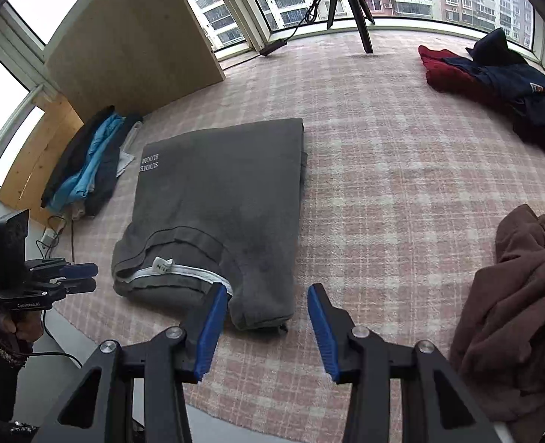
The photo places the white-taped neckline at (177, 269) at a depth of 9 in.
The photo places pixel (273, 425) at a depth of 6 in.
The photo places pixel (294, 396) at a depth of 6 in.
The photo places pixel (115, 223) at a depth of 14 in.
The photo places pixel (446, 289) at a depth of 6 in.
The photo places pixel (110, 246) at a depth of 13 in.
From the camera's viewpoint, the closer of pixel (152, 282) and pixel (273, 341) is pixel (273, 341).
